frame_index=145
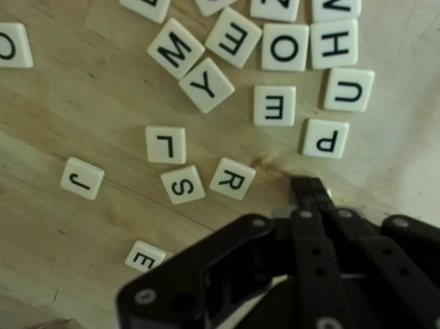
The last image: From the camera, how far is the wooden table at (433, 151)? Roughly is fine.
~155 millimetres
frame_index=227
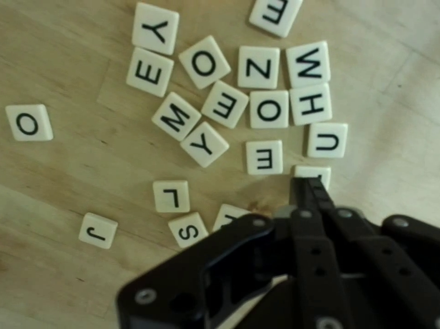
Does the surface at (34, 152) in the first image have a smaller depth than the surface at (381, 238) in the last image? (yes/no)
no
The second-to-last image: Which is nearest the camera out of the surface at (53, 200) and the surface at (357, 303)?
the surface at (357, 303)
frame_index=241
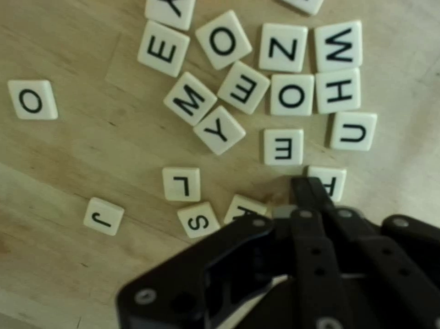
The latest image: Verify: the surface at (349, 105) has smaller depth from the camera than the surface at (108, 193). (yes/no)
yes
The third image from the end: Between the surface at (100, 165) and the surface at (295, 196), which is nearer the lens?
the surface at (295, 196)
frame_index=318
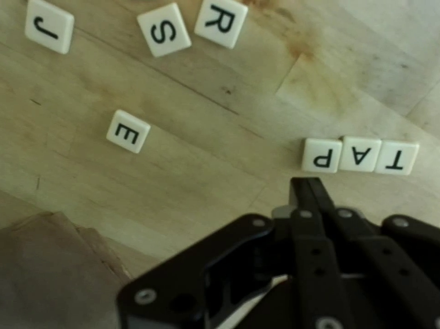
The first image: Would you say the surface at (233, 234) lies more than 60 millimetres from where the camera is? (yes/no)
yes
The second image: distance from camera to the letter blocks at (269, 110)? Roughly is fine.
~164 millimetres
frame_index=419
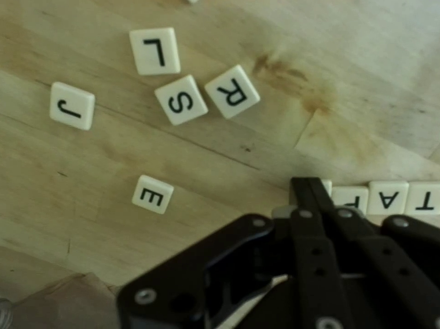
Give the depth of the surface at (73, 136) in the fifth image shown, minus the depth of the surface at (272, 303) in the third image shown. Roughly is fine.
90 millimetres
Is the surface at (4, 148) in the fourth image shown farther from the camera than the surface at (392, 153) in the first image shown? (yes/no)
yes
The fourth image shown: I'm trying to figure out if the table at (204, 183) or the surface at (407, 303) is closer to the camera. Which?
the surface at (407, 303)
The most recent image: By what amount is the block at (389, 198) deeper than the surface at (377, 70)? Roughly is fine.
~27 millimetres
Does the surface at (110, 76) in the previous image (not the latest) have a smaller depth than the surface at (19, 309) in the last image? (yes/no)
yes
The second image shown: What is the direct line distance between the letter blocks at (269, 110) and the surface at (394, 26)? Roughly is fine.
~68 millimetres
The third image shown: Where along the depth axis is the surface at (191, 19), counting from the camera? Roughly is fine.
~143 millimetres
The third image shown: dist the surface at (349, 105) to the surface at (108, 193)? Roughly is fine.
~131 millimetres
